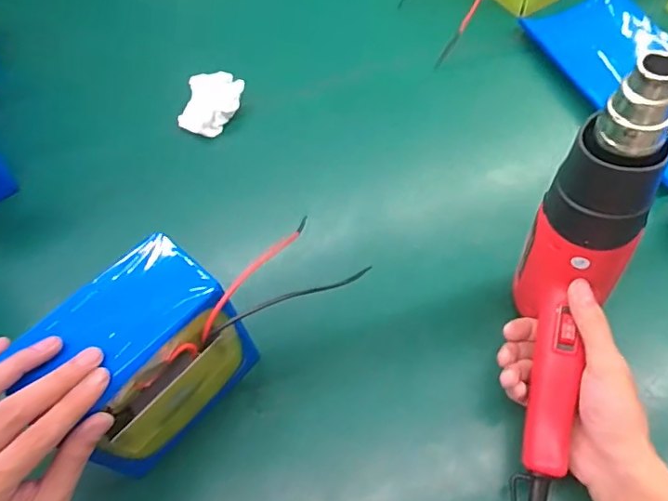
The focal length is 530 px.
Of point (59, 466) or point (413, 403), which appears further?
point (413, 403)

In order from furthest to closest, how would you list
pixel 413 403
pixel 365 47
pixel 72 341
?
1. pixel 365 47
2. pixel 413 403
3. pixel 72 341

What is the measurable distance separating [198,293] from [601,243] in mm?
271

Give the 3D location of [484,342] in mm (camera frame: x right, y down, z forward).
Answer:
(138, 84, 485)

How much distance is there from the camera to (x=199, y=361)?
37.8cm

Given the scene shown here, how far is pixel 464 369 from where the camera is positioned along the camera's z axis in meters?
0.48

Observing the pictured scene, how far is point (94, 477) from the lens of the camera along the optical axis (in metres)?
0.42

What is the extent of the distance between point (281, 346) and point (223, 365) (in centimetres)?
9.1

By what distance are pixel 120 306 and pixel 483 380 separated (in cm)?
30.7

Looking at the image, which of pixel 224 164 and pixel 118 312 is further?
pixel 224 164

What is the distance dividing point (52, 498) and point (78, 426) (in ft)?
0.14

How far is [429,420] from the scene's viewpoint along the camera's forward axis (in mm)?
469

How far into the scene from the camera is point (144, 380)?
361 mm

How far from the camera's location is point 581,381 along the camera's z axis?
0.38 m

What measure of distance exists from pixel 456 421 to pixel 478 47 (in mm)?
462

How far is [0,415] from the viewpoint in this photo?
1.011ft

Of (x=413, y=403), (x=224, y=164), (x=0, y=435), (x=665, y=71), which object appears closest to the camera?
(x=665, y=71)

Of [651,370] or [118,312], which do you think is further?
[651,370]

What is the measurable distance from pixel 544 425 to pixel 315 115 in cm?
44.3

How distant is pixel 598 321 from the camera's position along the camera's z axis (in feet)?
1.22

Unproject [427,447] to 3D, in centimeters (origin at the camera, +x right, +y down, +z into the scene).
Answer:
(8.1, 17.0, 45.7)

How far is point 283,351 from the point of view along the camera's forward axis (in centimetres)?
49.5

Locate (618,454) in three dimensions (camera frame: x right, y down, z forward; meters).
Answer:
(0.192, 0.138, 0.355)
